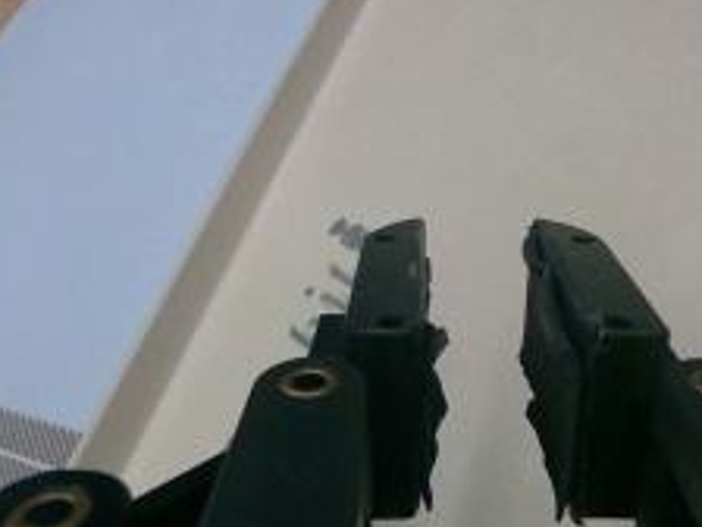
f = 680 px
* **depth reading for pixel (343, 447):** 6.6 centimetres.
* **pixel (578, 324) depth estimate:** 8.4 centimetres.
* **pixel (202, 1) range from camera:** 33.7 centimetres.
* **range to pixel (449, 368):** 16.9 centimetres.
